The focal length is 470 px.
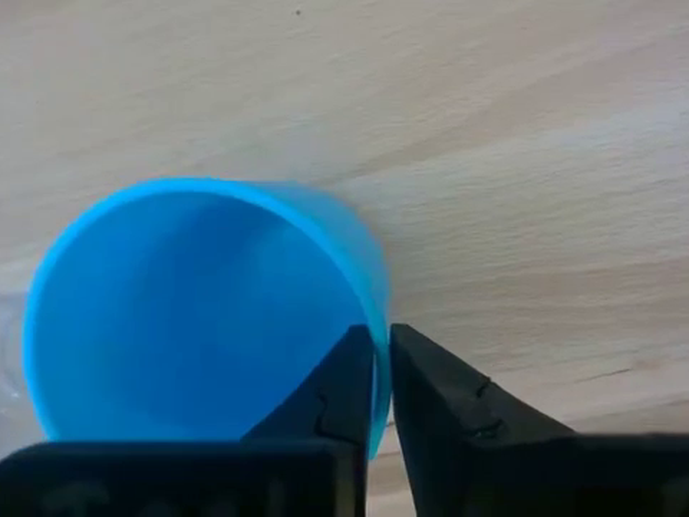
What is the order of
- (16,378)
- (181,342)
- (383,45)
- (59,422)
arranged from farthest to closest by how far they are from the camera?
(16,378)
(383,45)
(181,342)
(59,422)

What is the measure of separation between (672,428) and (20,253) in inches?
11.31

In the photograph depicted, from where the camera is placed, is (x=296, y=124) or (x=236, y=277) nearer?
(x=236, y=277)

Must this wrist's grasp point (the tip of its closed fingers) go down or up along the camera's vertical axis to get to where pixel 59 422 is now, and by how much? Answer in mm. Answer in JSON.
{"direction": "down", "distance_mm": 19}

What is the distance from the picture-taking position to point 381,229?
7.32 inches

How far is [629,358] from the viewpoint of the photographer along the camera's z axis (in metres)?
0.183

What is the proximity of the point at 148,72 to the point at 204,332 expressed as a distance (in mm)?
111

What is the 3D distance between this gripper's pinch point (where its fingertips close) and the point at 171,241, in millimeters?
69

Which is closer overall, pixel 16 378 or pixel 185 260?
pixel 185 260

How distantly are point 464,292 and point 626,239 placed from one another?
2.44 inches

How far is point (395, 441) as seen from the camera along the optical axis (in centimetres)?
20.1

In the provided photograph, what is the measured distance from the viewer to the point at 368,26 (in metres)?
0.174

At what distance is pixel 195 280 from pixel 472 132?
0.372ft

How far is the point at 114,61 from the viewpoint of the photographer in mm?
188

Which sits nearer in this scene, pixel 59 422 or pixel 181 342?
pixel 59 422

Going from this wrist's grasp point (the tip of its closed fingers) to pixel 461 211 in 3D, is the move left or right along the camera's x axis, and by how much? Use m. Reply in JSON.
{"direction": "right", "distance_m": 0.037}

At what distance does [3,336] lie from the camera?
0.218m

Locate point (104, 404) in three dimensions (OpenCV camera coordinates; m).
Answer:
(-0.061, 0.037, 0.116)

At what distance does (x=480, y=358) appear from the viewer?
19.0 centimetres

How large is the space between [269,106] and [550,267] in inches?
4.95

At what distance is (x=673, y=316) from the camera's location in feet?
0.582

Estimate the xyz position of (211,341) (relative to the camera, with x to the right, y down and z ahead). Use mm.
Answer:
(-44, 27, 154)

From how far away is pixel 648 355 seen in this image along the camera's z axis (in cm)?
18.1

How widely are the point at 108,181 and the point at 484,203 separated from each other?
15.6 cm

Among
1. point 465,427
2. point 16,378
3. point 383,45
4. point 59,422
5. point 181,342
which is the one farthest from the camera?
point 16,378

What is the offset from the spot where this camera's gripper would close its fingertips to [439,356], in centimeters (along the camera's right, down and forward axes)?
(1.0, -0.1, -2.3)

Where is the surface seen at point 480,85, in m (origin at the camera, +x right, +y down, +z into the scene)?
(0.050, -0.064, 0.173)
